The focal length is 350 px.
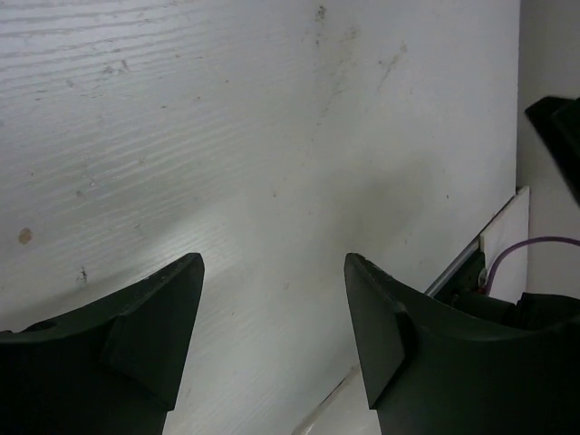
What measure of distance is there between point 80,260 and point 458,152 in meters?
0.373

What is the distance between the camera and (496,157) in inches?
18.19

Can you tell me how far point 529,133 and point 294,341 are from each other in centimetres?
51.1

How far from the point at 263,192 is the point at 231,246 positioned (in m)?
0.037

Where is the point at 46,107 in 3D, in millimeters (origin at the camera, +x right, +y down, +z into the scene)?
(-89, -43, 132)

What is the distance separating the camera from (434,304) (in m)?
0.088

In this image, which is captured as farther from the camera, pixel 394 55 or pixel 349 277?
pixel 394 55

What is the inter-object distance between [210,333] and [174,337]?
0.288 feet

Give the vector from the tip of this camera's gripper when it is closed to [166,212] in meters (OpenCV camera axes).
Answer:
(-0.052, -0.021, 0.020)

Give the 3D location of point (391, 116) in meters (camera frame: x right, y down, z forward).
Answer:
(0.088, -0.086, 0.286)

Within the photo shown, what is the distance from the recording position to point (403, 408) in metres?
0.079

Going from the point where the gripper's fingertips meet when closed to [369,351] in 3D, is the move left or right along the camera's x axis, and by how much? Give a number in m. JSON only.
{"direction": "right", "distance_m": 0.032}

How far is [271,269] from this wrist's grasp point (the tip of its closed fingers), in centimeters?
7.3

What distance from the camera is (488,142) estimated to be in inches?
17.30

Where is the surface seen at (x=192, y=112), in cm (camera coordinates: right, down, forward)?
(-4.4, -5.3, 17.1)

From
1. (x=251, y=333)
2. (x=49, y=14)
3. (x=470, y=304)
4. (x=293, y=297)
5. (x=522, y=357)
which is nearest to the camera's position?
(x=522, y=357)

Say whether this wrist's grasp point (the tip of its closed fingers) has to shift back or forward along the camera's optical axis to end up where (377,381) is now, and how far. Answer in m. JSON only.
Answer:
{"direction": "back", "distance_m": 0.049}

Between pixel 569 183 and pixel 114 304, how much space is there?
8.66 inches

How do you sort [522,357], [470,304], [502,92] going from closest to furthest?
[522,357] → [470,304] → [502,92]

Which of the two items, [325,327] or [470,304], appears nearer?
[325,327]

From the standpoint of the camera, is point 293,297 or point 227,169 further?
point 293,297

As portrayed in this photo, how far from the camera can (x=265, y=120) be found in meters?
0.201

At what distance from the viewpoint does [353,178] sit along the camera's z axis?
0.264 metres

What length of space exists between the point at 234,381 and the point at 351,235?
0.133 meters

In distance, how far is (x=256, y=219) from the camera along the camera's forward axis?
0.682ft

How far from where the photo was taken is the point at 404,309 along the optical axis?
84 millimetres

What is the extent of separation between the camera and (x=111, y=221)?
15.4cm
